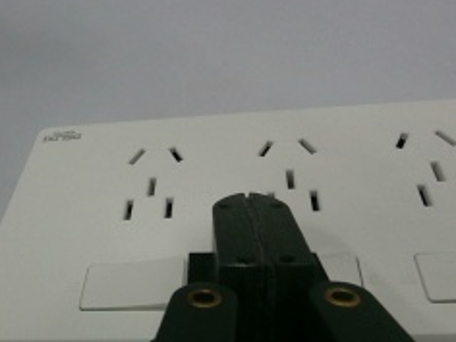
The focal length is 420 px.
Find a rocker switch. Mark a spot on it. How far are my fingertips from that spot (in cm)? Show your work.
Where the fingertips would meet: pixel (243, 227), depth ≈ 11.2 cm
Rocker switch: pixel (128, 285), depth ≈ 11.2 cm
Forward = object depth − fingertip depth = 11.2 − 11.2 = 0.0 cm
Right of the fingertips ≈ -3.0 cm
Down from the fingertips ≈ 1.5 cm
Total distance = √(forward² + right² + down²) = √(0.0² + (-3.0)² + 1.5²) = 3.4 cm
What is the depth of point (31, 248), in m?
0.125
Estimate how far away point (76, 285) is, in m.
0.115
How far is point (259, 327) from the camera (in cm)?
7.8
